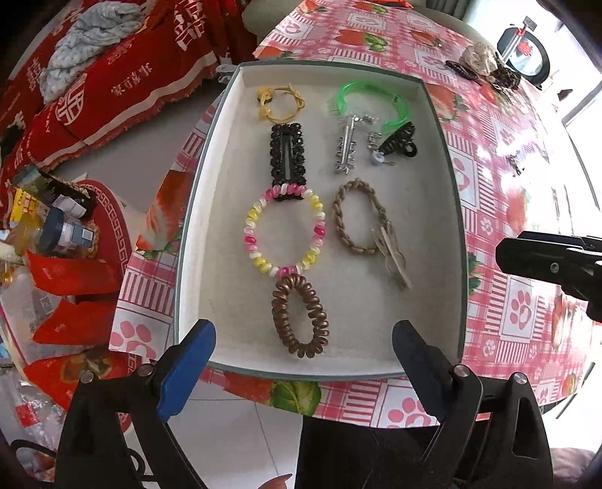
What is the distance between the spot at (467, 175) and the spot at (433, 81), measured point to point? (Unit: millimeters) 169 mm
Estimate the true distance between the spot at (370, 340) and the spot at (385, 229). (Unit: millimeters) 89 mm
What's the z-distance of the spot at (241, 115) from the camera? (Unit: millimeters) 205 mm
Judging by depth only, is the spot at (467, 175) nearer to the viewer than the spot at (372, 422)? no
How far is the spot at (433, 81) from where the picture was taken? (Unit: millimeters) 225 mm
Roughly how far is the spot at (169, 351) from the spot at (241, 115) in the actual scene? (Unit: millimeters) 227 mm
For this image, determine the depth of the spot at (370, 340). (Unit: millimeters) 166 mm
